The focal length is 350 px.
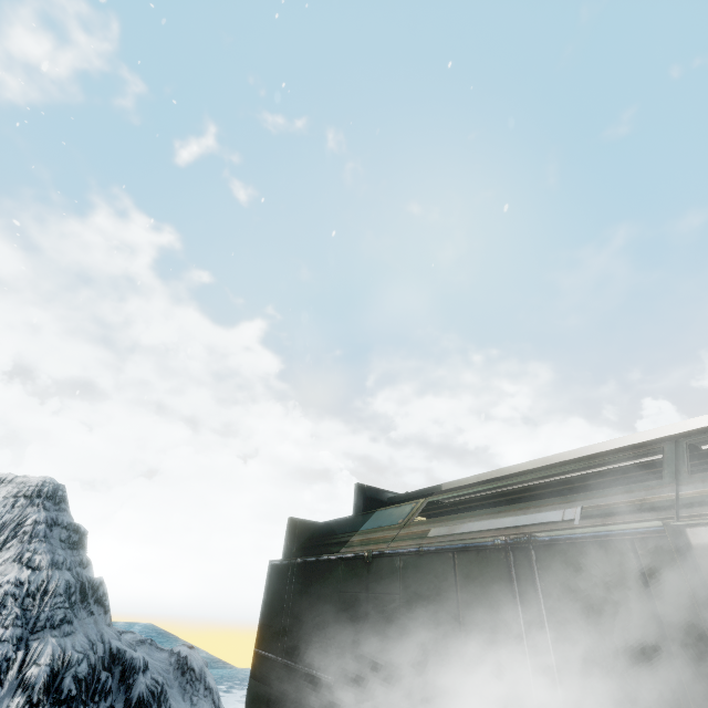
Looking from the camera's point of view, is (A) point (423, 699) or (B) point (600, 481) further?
(B) point (600, 481)

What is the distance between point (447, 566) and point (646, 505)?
201cm

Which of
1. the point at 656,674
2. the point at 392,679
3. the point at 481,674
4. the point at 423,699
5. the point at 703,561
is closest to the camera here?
the point at 656,674

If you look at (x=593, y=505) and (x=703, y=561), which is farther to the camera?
(x=593, y=505)

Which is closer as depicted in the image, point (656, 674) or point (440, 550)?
point (656, 674)

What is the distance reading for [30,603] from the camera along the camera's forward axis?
24.9ft

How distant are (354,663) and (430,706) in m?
1.36

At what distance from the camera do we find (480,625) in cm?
336

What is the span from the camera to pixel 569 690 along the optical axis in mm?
2645

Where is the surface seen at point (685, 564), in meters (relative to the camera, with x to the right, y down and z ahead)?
(2.31, 1.47, 2.46)

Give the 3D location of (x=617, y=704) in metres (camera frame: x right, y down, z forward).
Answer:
(1.79, 2.38, 2.41)

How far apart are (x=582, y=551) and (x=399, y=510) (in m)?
3.74

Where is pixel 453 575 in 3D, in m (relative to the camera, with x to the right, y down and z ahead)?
(1.06, 2.38, 3.80)

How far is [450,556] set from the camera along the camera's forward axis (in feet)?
12.8

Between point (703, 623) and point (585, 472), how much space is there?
7.89 ft

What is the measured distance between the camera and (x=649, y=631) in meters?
2.41

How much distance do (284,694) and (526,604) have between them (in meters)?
4.64

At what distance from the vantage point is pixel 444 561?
3.96 m

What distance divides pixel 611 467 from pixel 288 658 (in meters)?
5.67

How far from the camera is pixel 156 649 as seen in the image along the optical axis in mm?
11219

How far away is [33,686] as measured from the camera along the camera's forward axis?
6406 mm

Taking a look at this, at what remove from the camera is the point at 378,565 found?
4781 millimetres

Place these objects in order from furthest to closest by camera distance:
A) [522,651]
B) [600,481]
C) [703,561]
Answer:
[600,481], [522,651], [703,561]
